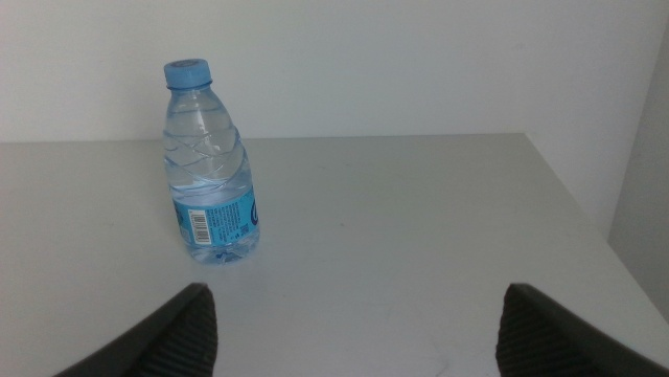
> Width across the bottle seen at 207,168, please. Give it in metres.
0.064 m, roughly.
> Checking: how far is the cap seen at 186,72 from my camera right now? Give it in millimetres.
Roughly 334 mm.
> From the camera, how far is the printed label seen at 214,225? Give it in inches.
Estimated at 15.2 in.
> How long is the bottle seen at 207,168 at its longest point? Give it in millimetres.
Around 168 mm, longest side.
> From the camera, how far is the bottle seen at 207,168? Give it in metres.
I'd say 0.364 m.
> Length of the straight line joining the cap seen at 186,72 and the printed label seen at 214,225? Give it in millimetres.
Somewhere around 123 mm.
